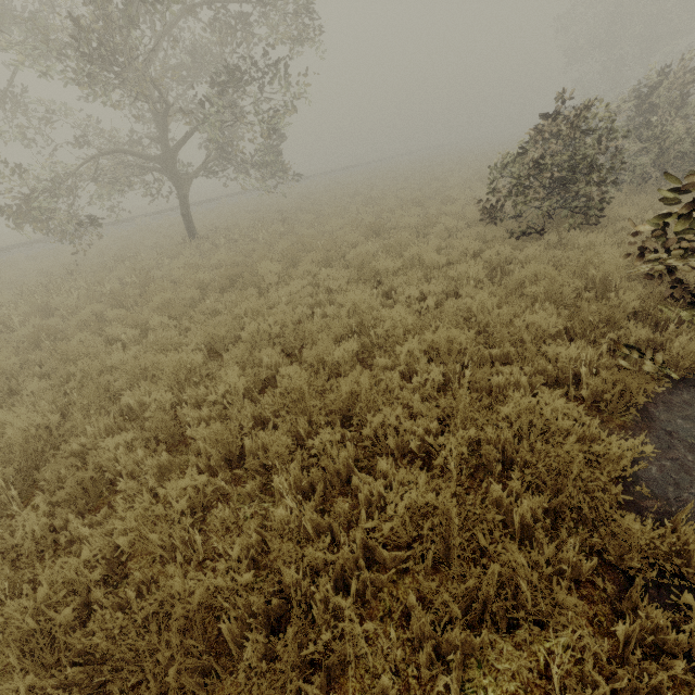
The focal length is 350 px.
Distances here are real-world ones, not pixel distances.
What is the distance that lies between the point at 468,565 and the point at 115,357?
6.20 metres

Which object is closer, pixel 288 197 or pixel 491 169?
pixel 491 169

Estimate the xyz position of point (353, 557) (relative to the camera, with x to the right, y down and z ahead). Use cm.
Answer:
(5, 159, 264)

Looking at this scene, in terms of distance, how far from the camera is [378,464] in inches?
135

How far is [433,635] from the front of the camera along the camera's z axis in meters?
2.19

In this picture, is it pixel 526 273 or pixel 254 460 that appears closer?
pixel 254 460

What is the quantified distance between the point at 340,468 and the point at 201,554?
1.43 m

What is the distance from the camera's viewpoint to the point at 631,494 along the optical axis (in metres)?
3.03

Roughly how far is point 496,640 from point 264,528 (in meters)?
2.00

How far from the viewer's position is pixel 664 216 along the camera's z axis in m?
3.28

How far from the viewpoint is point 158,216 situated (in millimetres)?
26469

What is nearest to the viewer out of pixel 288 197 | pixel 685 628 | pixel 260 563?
pixel 685 628

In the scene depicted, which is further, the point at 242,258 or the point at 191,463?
the point at 242,258

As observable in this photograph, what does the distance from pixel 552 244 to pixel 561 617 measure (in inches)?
316

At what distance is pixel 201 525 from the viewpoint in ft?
11.2

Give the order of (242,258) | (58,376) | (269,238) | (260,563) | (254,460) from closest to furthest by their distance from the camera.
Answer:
1. (260,563)
2. (254,460)
3. (58,376)
4. (242,258)
5. (269,238)

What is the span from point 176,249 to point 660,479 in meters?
16.3

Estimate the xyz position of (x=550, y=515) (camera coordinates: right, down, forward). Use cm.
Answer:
(169, 140, 289)

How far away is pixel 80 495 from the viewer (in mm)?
3697

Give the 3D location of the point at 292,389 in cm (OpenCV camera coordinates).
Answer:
(-74, 56, 466)

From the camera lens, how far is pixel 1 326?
8070 mm

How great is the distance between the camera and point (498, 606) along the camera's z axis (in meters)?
2.18

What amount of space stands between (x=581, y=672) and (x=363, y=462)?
7.26 ft
